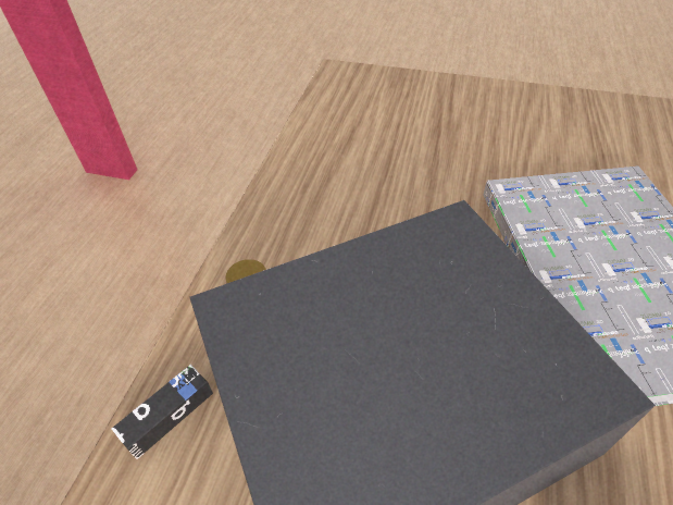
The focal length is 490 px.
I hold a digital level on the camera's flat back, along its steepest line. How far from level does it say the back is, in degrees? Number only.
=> 41
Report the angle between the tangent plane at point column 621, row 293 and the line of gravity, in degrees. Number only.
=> 90
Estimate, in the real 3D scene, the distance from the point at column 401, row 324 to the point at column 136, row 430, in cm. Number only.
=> 18.9
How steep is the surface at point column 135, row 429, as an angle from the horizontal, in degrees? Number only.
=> 0
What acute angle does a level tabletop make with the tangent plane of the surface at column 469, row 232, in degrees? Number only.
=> 0
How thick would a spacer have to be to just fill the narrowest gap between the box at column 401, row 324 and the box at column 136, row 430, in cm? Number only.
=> 0.9
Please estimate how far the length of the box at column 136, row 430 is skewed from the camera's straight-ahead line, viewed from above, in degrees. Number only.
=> 45
